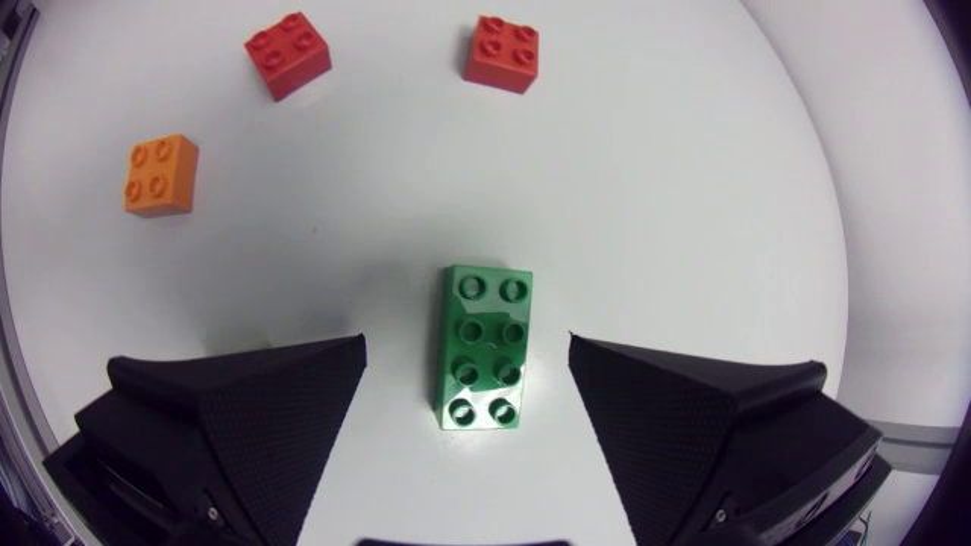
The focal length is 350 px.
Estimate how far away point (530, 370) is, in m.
0.15
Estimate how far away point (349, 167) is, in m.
0.14
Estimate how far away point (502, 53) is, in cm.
13.8
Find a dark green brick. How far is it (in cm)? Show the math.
Location: (483, 348)
Edge pixels: (439, 346), (525, 353)
Apparent size = √((525 - 439)² + (353 - 346)²) = 86 px
True size ≈ 3.2 cm
Depth = focal length · true size / apparent size = 350 · 3.2 / 86 = 13.0 cm
